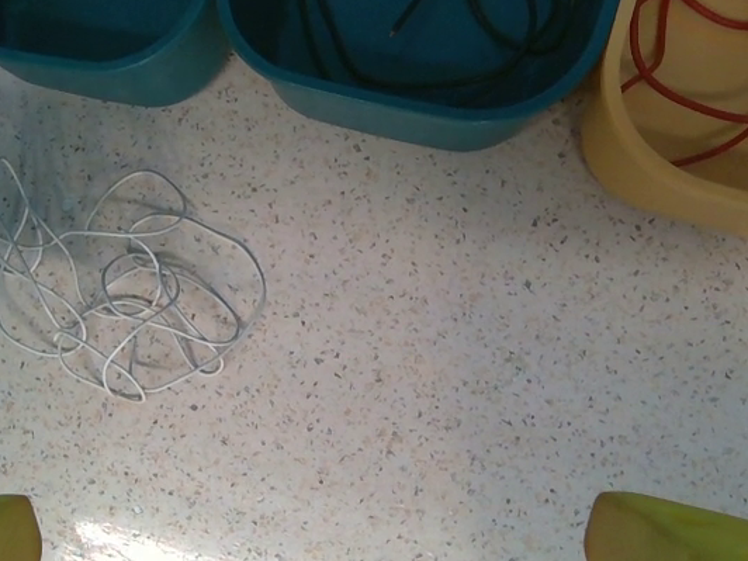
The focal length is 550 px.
How far should you strafe to line up with the teal plastic bin @ (68,33)? Report lengths in mm.
Answer: 139 millimeters left
In gripper-forward terms, how far away is the teal plastic bin @ (68,33) from the tips? Report lengths in mm.
Answer: 289 millimeters
My fingers vs the yellow plastic tub @ (624,158): how far apart, left to right? Report lengths in mm.
Answer: 127 millimeters right
I want to know how far the yellow plastic tub @ (624,158) is from the camera. Report lengths in mm.
Answer: 218 millimeters
